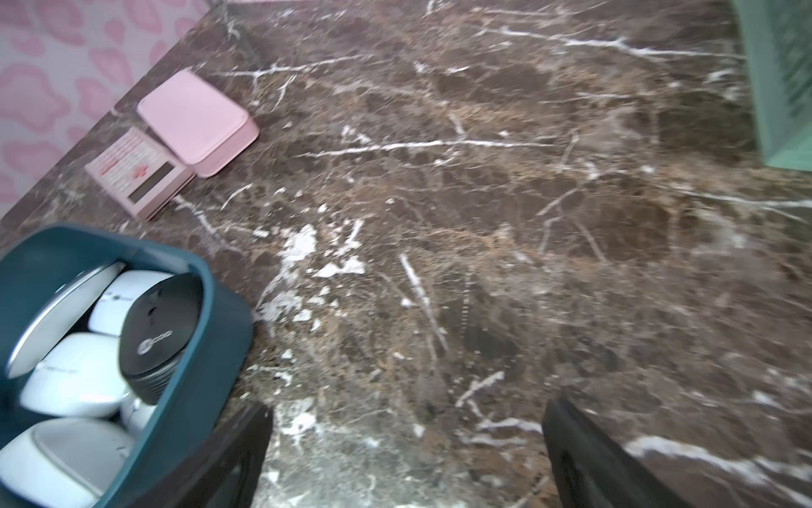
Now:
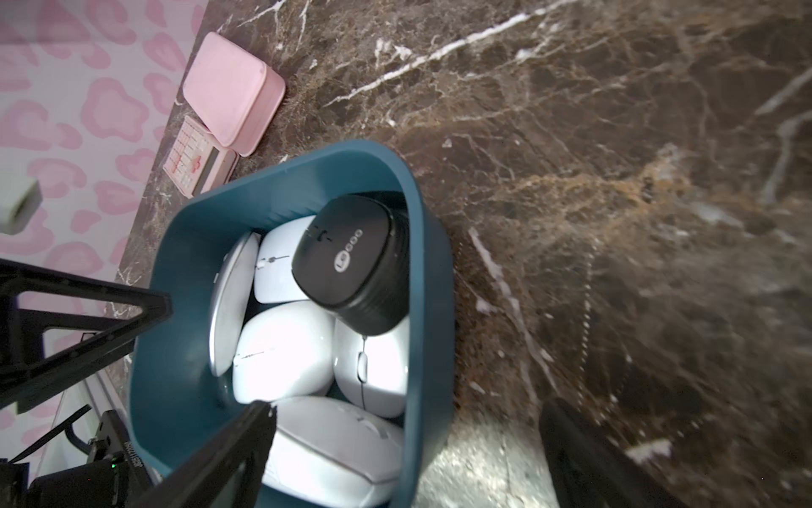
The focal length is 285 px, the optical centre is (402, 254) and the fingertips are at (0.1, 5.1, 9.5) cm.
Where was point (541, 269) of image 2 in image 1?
[443, 280]
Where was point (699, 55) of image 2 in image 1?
[518, 185]
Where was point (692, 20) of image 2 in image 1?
[516, 168]
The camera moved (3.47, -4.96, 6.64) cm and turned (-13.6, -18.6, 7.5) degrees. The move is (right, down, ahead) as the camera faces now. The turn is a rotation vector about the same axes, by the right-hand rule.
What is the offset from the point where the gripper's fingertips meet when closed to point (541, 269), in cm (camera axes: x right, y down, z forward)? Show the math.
Match in image 1: (443, 280)
Lens distortion: small
Corrected for the turn = (443, 280) rotated by (13.6, 18.6, -7.5) degrees = (546, 198)
Parallax in y = 198 - 269 = -71 px
Pixels from centre = 198 - 254 = -56 px
Depth = (focal length * move down - pixels from centre * move ahead) / parallax = (285 * (-4.96) - (-56) * 6.64) / (-71) = (-1413.6 - (-371.84)) / (-71) = -1041.76 / (-71) = 14.7 cm
Right of the camera = (x - centre x) * depth / focal length = (541 - 402) * 14.7 / 285 = 7.2 cm
Down from the camera = (y - centre y) * depth / focal length = (269 - 254) * 14.7 / 285 = 0.8 cm
Offset = (right, down, depth) - fingertips = (7.2, 0.8, 14.7) - (0.1, 5.1, 9.5) = (7.1, -4.3, 5.2) cm
Would the fingertips close on that exact spot? no
